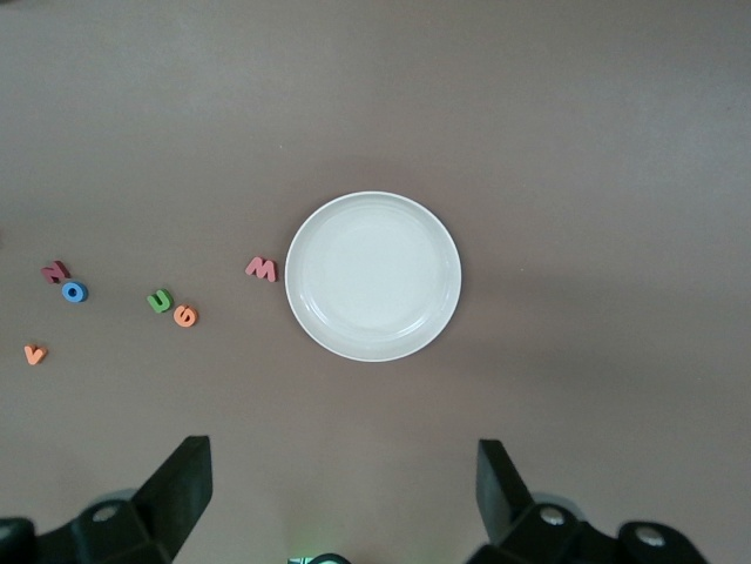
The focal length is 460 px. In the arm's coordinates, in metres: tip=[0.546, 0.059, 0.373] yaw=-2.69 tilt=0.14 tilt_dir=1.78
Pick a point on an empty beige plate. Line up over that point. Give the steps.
Empty beige plate: pixel (374, 276)
Spot straight below the gripper: (376, 256)
Gap right in the image ~ -0.002 m
Gap up in the image ~ -0.025 m
Image right, in the arm's axes = (cos(yaw), sin(yaw)) = (cos(-2.69), sin(-2.69)) = (-0.900, -0.436)
Image up, in the arm's axes = (-sin(yaw), cos(yaw)) = (0.436, -0.900)
Move = gap right * image right + gap up * image up = -0.002 * (-0.900, -0.436) + (-0.025) * (0.436, -0.900) = (-0.009, 0.023) m
Goal = tip + move = (0.546, 0.059) + (-0.009, 0.023) = (0.537, 0.082) m
Length of the move = sqrt((-0.009)**2 + 0.023**2) = 0.025 m
Lined up already (within 0.02 m)? 0.025 >= 0.02, so no
